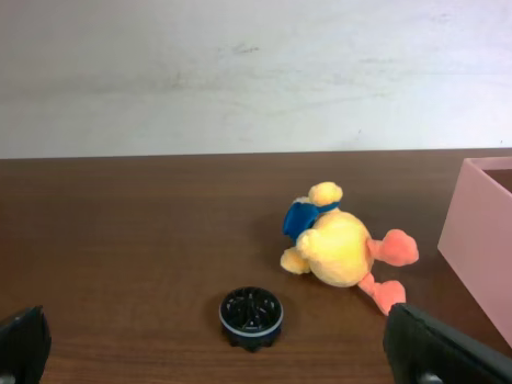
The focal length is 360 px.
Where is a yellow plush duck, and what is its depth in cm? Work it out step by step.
Location: (336, 251)
Endpoints: (287, 216), (398, 266)
Size in pixels = √((398 - 287)² + (266 - 216)²) = 122 px
Actual size ≈ 10.8 cm
Distance = focal length · actual size / size in pixels = 360 · 10.8 / 122 = 31.9 cm
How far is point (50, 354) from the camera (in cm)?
29.1
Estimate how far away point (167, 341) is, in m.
0.29
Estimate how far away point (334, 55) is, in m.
0.53
